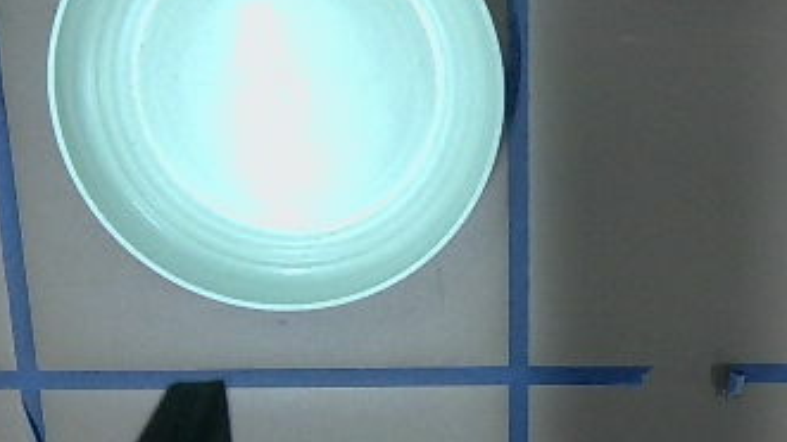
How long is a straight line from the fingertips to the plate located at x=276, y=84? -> 14.0 in
